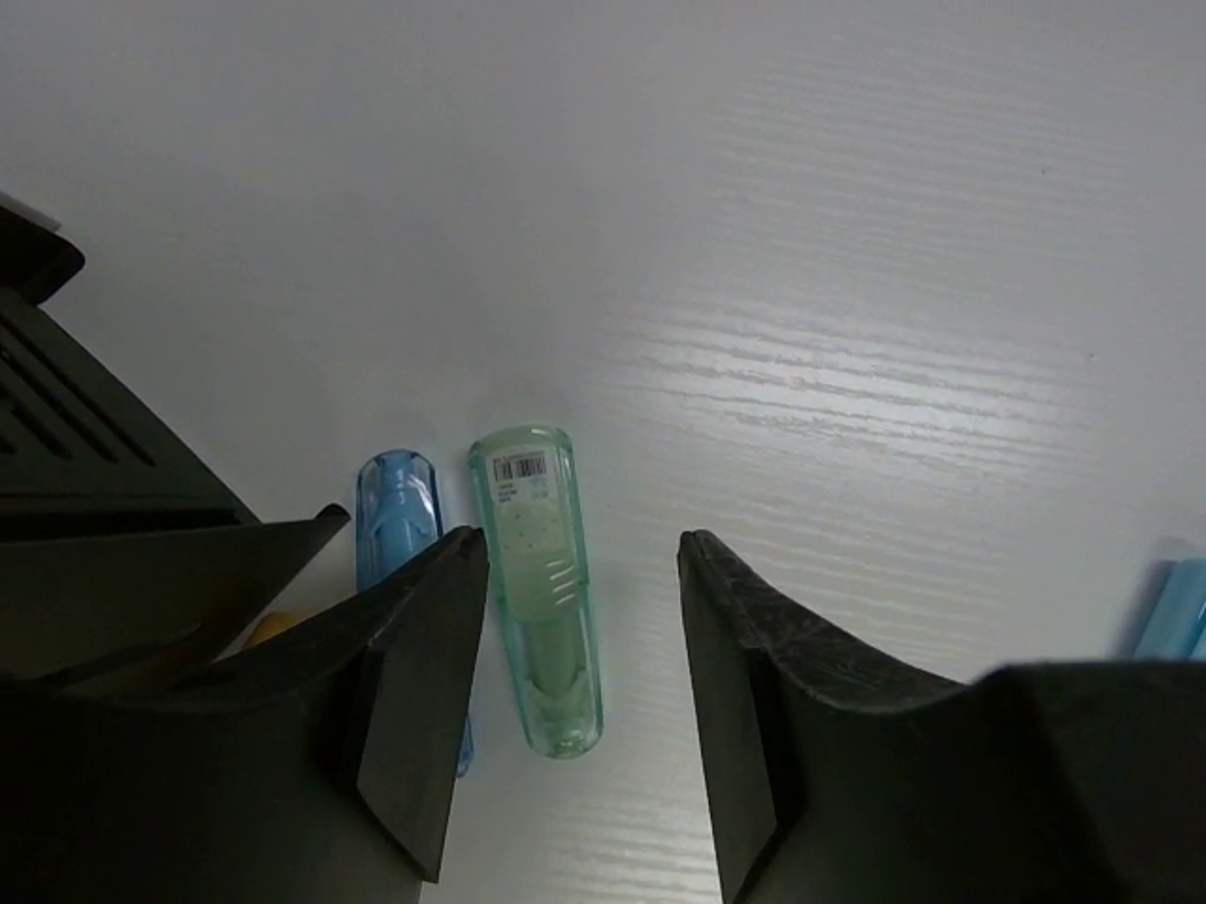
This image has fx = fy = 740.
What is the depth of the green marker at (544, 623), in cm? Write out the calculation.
True span ≈ 8.5 cm
Opposite edges: (517, 428), (564, 758)
Span in pixels = √((564 − 517)² + (758 − 428)²) = 333 px
Distance = focal length × true span ÷ span in pixels = 740 × 8.5 ÷ 333 = 18.9 cm
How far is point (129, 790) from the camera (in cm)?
4.6
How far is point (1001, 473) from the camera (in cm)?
19.9
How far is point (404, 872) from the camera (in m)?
0.09
